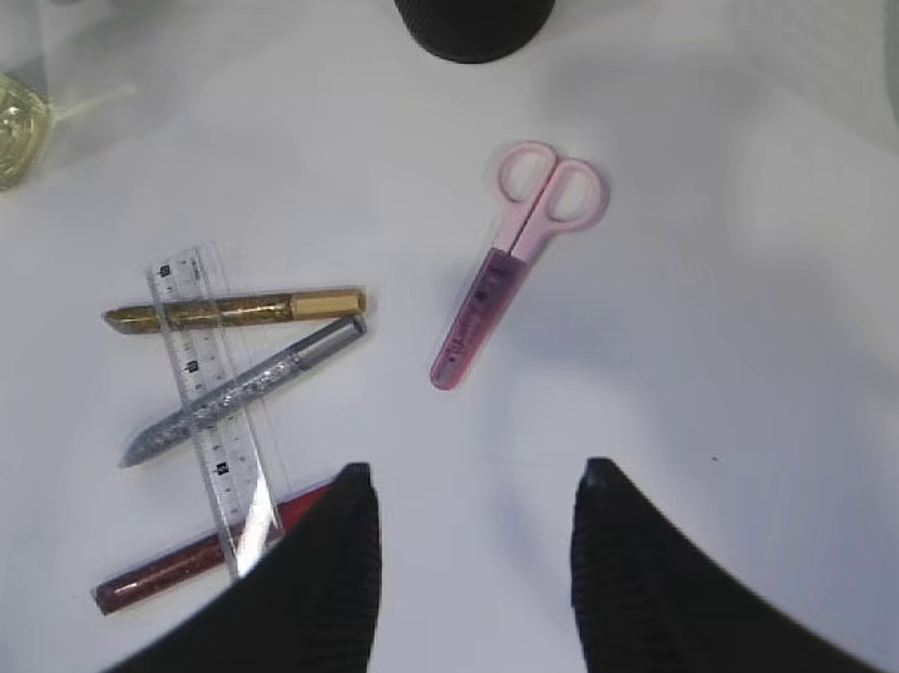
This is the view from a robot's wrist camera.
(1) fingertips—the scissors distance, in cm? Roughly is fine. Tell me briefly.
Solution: 23 centimetres in a straight line.
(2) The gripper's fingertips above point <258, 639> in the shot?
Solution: Yes.
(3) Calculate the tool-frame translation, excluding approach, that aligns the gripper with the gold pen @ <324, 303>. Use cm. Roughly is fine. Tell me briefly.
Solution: Move 6 centimetres to the left and 6 centimetres down.
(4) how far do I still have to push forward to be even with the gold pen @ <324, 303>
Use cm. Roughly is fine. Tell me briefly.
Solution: The gold pen @ <324, 303> is 21 centimetres ahead.
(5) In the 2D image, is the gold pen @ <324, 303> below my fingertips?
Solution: No.
